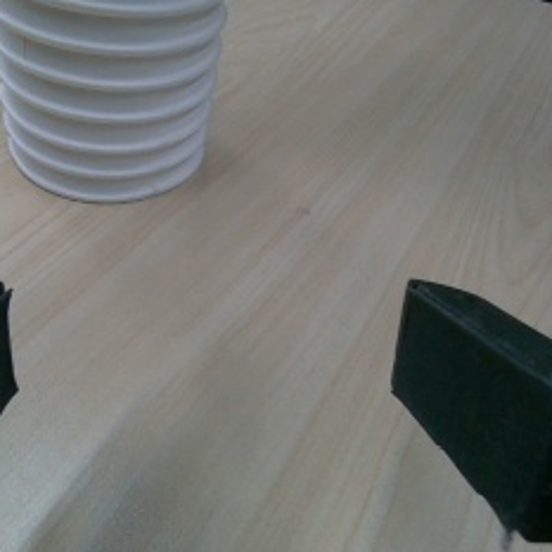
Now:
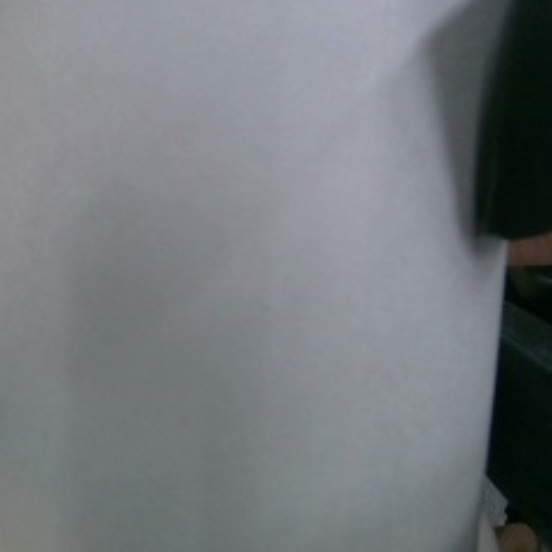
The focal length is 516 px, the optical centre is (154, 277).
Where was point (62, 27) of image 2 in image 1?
out of view
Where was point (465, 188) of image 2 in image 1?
out of view
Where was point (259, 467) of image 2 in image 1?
out of view
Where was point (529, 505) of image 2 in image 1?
on the gripper
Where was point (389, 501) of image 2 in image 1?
out of view
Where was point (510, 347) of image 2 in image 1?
on the gripper
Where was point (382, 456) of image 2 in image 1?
out of view
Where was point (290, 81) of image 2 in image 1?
out of view
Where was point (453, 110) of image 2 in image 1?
out of view
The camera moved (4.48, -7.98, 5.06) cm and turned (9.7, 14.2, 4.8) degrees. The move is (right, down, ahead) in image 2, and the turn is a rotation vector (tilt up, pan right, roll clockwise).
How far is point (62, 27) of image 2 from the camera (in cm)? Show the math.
Same point in image 1: out of view, so can't triangulate
Depth by eye ≈ 5.8 cm
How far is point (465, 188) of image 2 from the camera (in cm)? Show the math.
Same point in image 1: out of view, so can't triangulate
Depth by eye ≈ 5.8 cm
